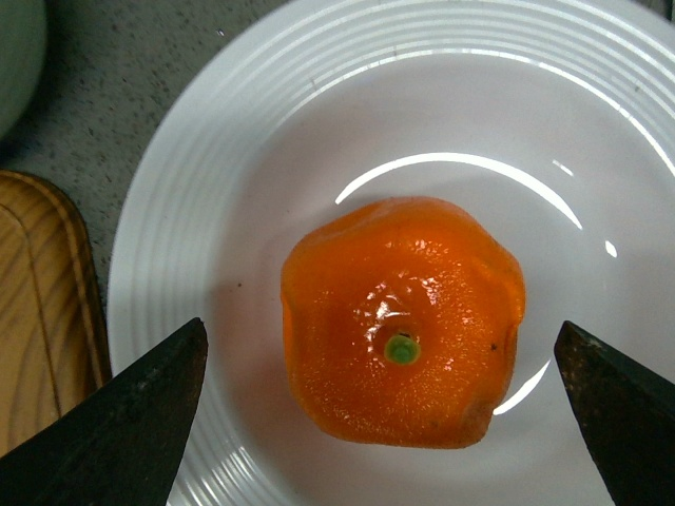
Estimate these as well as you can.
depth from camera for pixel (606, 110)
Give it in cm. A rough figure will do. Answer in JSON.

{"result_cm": 14}

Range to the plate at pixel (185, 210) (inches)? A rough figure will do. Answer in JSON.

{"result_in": 5}

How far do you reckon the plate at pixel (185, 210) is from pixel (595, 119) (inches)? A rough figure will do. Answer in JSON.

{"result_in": 6}

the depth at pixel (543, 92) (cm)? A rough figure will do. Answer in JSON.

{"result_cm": 14}

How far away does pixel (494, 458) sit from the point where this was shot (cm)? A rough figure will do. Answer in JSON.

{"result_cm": 15}

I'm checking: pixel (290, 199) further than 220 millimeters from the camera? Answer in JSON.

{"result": false}

